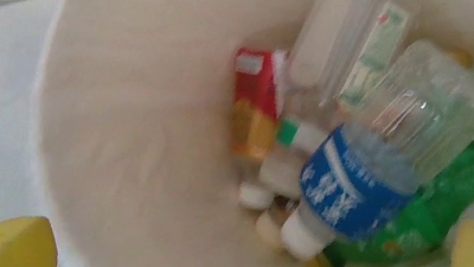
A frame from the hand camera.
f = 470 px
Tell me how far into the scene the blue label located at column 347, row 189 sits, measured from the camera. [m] about 0.280 m
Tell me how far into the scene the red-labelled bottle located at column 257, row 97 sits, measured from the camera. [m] about 0.366 m
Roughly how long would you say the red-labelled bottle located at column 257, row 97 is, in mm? about 87 mm
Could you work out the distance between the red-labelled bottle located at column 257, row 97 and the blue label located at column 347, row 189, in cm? about 11.2 cm
